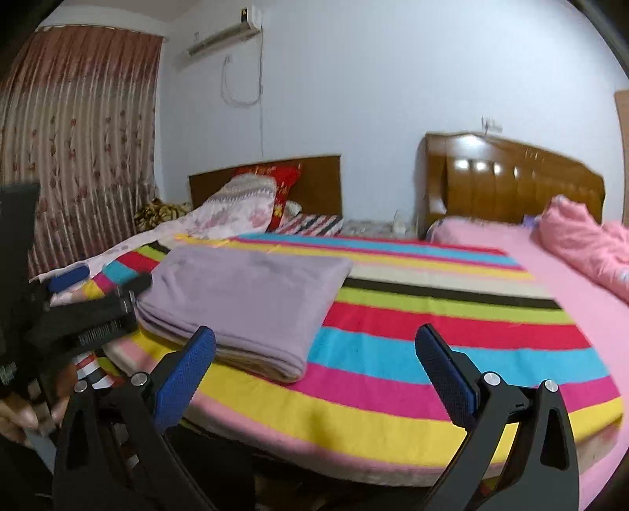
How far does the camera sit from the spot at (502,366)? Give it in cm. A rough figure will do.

19 centimeters

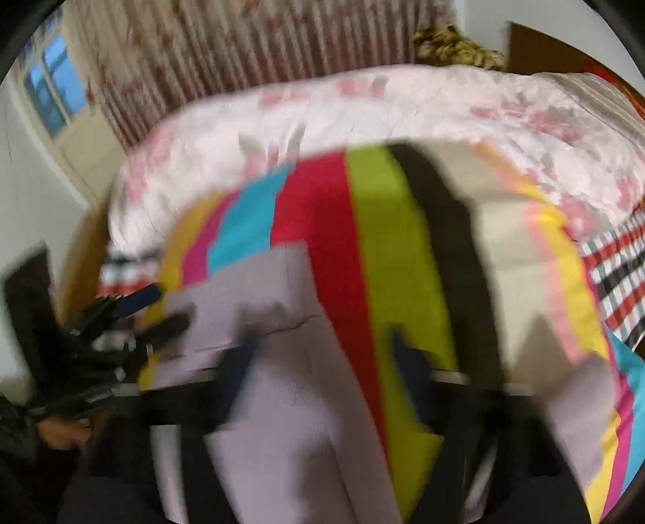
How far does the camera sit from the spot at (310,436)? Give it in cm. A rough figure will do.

10 centimeters

